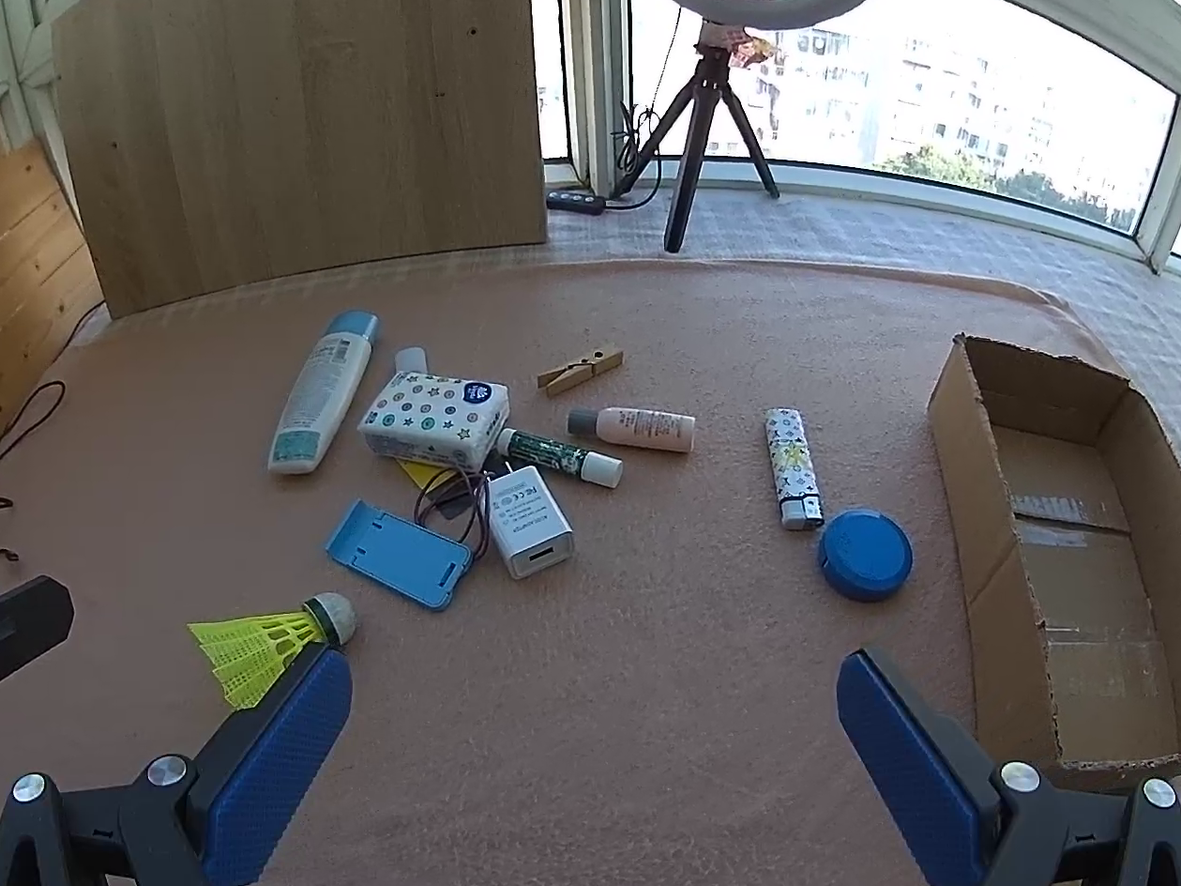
From the camera's view, does putting your hand on the left side of the green tube and pushing move the green tube toward the white lotion bottle at pixel <321, 404>?
No
With the photo rotated by two full turns, is the green tube to the right or left of the white lotion bottle at pixel <321, 404>?
Right
Suppose you list the objects from nearest to farthest relative to the camera. Is the wooden clothespin listed later than the yellow shuttlecock?
Yes
To centre the patterned lighter in the shot, which way should the camera pan, left or right?
Right
Suppose someone mistakenly exchanged the positions of the round blue lid and the small pink bottle at pixel <642, 429>. Would the round blue lid end up on the right or left of the small pink bottle at pixel <642, 429> from this camera's view?
Left
